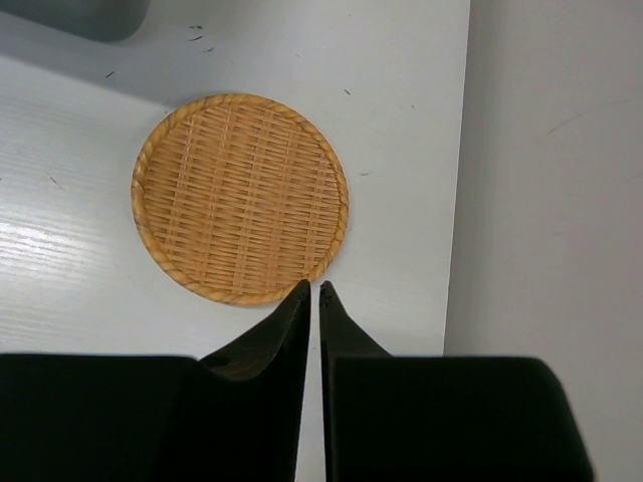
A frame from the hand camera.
In this picture, how far from the camera is the orange-brown woven disc at [239, 196]? Answer in a sentence. -> It's about 33.2 cm away.
If I'm looking through this camera, how far away is the spot at pixel [505, 349]? Answer in a sentence. -> That's 36.3 cm.
What's the distance to the spot at pixel [556, 246] from the camera position? Tell me briefly. -> Looks like 33.8 cm.
Need depth of the spot at pixel [222, 113] from the camera. Tell me briefly. -> 32.7 cm, roughly.
What's the camera's distance to the spot at pixel [465, 345]? Answer in a sentence. -> The camera is 40.4 cm from the spot at pixel [465, 345].
Where along the depth axis is the spot at pixel [575, 351], counting from the camera? Tell me briefly. -> Close to 30.2 cm.
What's the length of the vector from the spot at pixel [556, 246] to the spot at pixel [465, 345]? Tell me briefly. -> Roughly 13.5 cm in a straight line.
